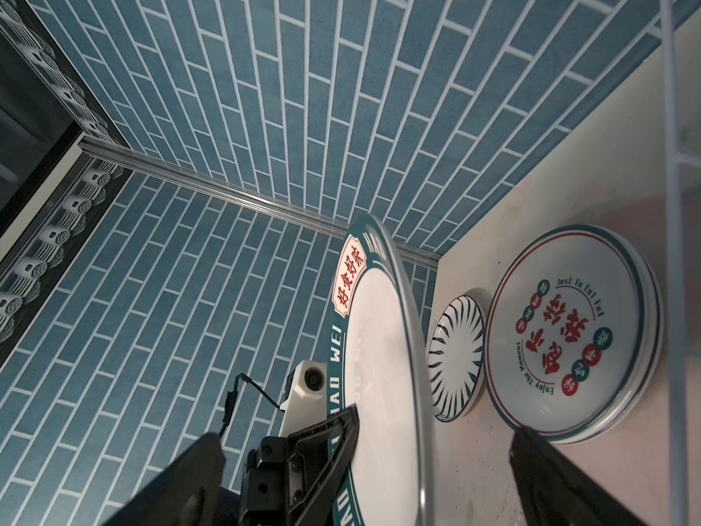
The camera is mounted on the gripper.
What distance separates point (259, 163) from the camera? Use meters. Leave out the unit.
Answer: 0.696
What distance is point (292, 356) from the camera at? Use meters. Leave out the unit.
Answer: 0.693
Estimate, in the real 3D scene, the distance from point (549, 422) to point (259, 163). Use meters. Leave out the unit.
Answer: 0.680
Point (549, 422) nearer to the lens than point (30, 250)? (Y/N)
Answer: Y
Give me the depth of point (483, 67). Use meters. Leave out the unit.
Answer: 0.391
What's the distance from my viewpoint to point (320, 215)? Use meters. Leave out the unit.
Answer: 0.813
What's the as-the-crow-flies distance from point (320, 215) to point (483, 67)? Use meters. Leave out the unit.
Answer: 0.507
